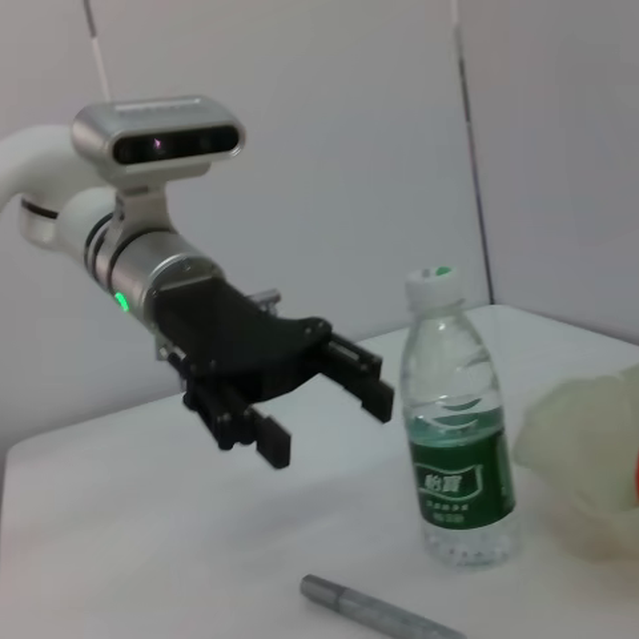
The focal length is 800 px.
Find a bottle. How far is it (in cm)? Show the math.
Position in the image: (450, 385)
Endpoints: (434, 269), (474, 566)
Span in pixels = sqrt((474 - 434)^2 + (566 - 269)^2) = 300 px
True span: about 17.9 cm
Depth = focal length * true span / span in pixels = 800 * 17.9 / 300 = 47.7 cm
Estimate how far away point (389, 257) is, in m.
0.975
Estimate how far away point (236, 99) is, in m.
0.877
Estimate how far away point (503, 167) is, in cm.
93.0
